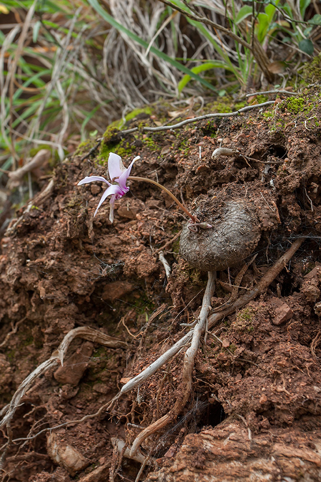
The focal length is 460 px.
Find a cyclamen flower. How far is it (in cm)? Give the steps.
Location: (114, 175)
Edges: (94, 216), (121, 157)
Apparent span = sqrt((121 - 94)**2 + (216 - 157)**2) = 65 px
Physical span ~ 3.5 cm
Distance from the camera = focal length * physical span / apparent span = 460 * 3.5 / 65 = 24.8 cm
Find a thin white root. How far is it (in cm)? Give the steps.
Location: (185, 367)
Edges: (132, 456), (214, 272)
Apparent span = sqrt((214 - 132)**2 + (456 - 272)**2) = 201 px
Physical span ~ 10.8 cm
Distance from the camera = focal length * physical span / apparent span = 460 * 10.8 / 201 = 24.7 cm
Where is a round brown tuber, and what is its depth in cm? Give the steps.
Location: (221, 236)
Edges: (185, 260), (254, 212)
Apparent span = sqrt((254 - 185)**2 + (260 - 212)**2) = 84 px
Physical span ~ 4.8 cm
Distance from the camera = focal length * physical span / apparent span = 460 * 4.8 / 84 = 26.3 cm
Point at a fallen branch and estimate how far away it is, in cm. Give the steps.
Location: (198, 119)
Edges: (119, 133), (273, 103)
Apparent span = sqrt((273 - 119)**2 + (133 - 103)**2) = 157 px
Physical span ~ 10.8 cm
Distance from the camera = focal length * physical span / apparent span = 460 * 10.8 / 157 = 31.6 cm
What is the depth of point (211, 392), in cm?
25.6
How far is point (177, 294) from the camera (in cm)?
28.8
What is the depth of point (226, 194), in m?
0.280
